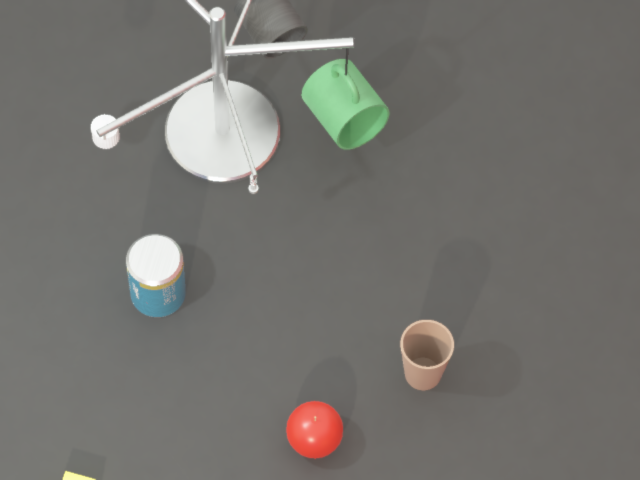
i need the depth for the spot at (176, 285)
[metres] Round it.
Answer: 3.1 m
Range to the mug at (272, 22)? [metres] Round it.
Answer: 3.1 m
Estimate the distance from the camera to the cup at (425, 353). [metres] Round it.
Answer: 3.1 m
Where along the depth axis is the cap at (109, 136), counting from the camera? [metres] Round it.
Answer: 3.1 m
